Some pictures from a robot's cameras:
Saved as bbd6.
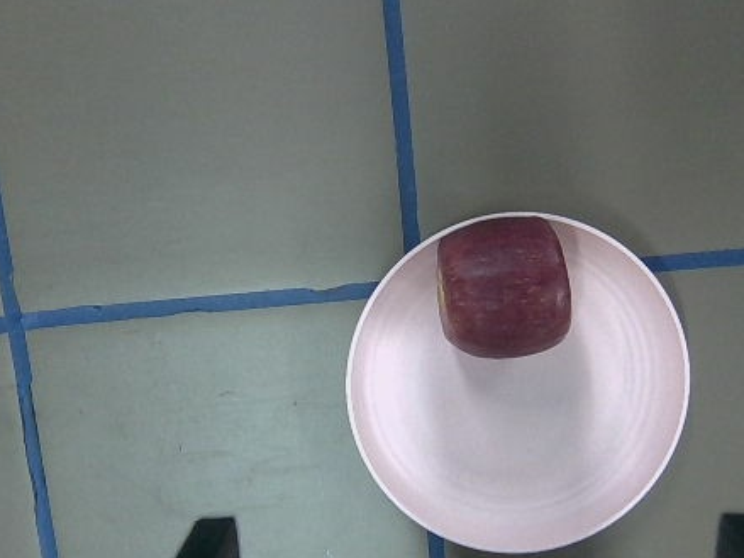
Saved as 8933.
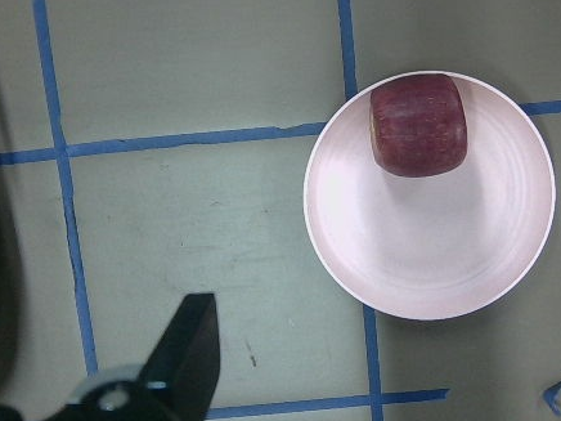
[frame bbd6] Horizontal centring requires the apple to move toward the left.
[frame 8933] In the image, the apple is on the right.
